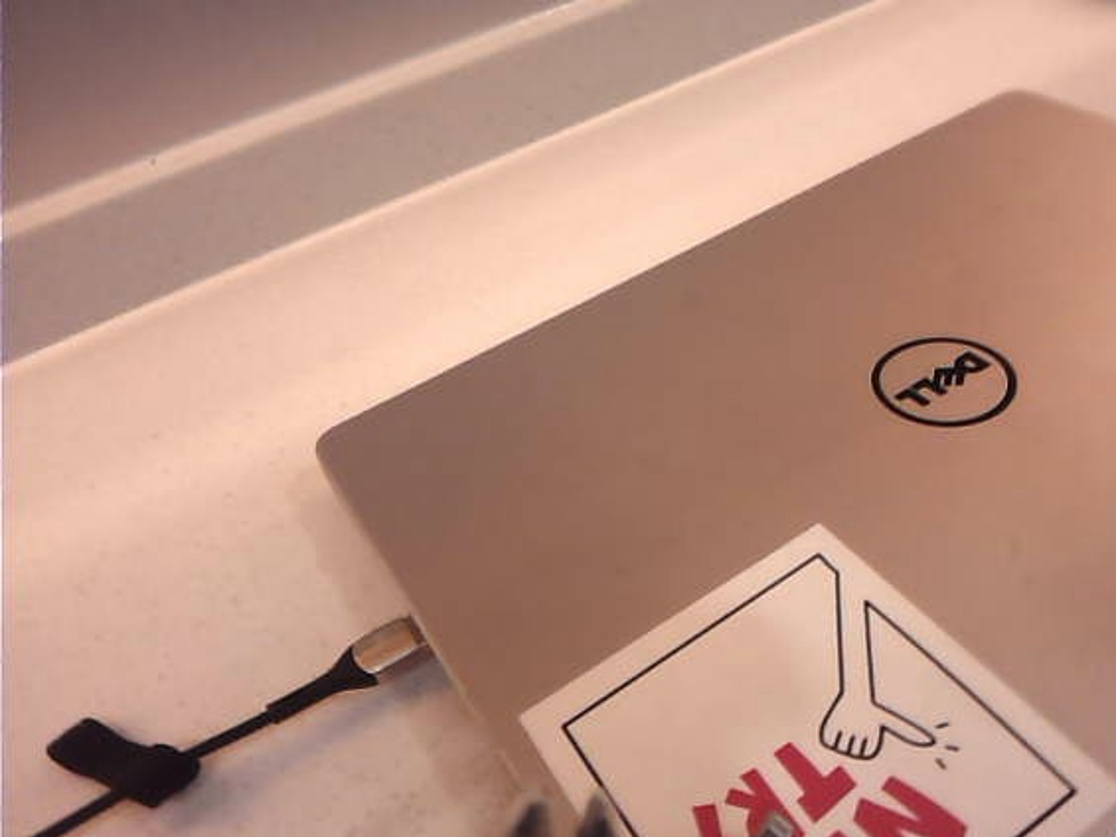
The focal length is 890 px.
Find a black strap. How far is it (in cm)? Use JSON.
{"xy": [115, 760], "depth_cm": 23.3}
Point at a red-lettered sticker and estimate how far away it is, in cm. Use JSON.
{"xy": [830, 790], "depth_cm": 18.4}
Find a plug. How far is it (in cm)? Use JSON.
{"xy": [388, 646], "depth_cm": 23.5}
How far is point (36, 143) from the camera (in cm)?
35.2
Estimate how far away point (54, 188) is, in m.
0.364
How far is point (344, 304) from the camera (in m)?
0.378
